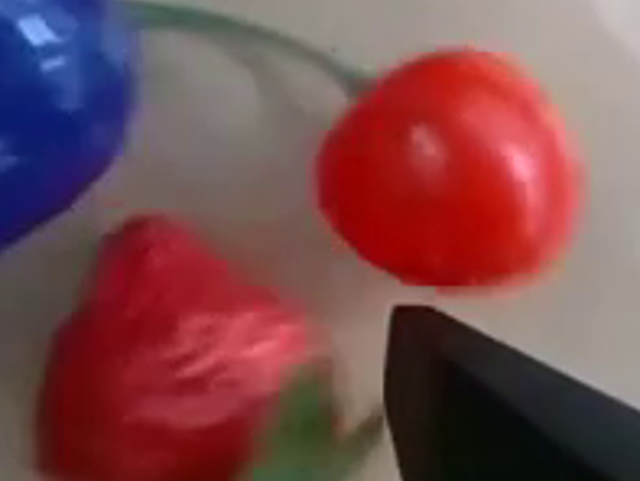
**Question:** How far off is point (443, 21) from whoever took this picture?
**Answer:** 12.8 centimetres.

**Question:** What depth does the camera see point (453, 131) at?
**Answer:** 10.9 centimetres.

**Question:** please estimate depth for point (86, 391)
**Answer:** 10.7 centimetres.

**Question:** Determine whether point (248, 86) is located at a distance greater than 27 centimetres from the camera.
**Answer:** No.

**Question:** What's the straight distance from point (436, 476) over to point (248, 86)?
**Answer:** 5.1 centimetres.

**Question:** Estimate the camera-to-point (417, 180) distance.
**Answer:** 10.9 centimetres.

